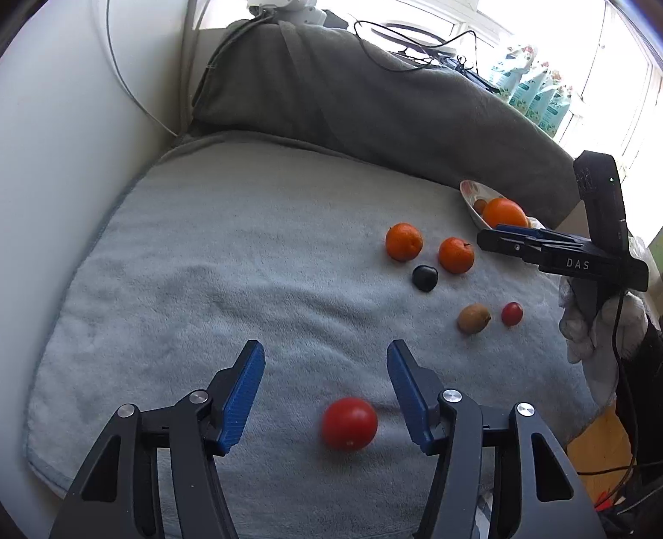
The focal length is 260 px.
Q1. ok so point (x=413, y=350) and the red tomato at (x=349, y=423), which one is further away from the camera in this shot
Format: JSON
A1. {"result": "point (x=413, y=350)"}

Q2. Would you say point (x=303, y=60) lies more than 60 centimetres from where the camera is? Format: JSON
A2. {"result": false}

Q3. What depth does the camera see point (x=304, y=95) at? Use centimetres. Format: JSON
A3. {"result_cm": 31.0}

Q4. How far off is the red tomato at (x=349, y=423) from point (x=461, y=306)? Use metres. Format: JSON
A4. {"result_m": 0.165}

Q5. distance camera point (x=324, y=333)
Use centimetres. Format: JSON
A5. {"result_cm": 17.8}

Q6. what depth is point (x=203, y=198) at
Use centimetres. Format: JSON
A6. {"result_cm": 24.6}

